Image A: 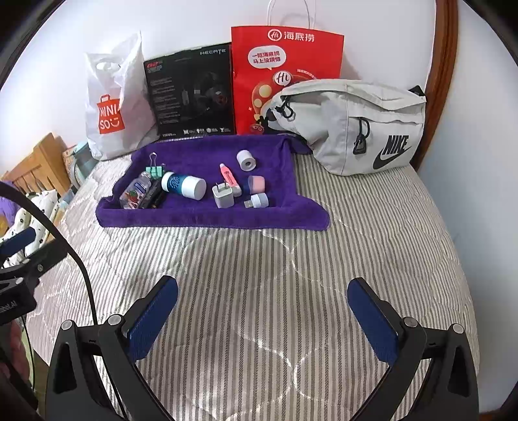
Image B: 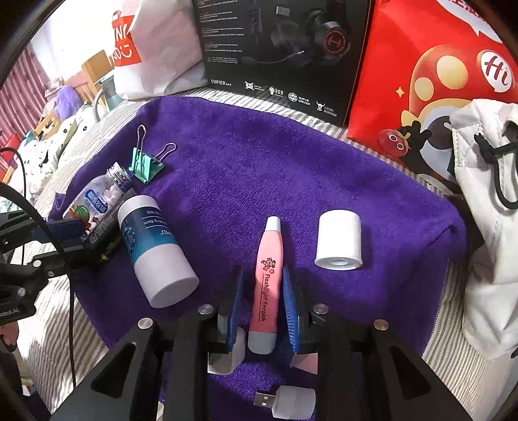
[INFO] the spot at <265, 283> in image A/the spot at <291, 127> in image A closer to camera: The spot at <265, 283> in image A
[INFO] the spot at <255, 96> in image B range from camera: 22.4 cm
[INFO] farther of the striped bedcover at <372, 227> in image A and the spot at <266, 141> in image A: The spot at <266, 141> in image A
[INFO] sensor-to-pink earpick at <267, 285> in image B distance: 11.0 cm
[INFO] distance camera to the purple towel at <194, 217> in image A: 26.6 cm
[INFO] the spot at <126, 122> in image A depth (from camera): 34.8 cm
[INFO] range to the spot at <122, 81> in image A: 28.1 cm
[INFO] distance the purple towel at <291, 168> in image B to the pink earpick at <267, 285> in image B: 9.4 cm
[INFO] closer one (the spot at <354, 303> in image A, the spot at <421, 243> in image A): The spot at <354, 303> in image A
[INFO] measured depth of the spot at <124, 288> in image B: 12.2 cm
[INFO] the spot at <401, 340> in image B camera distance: 5.2 cm
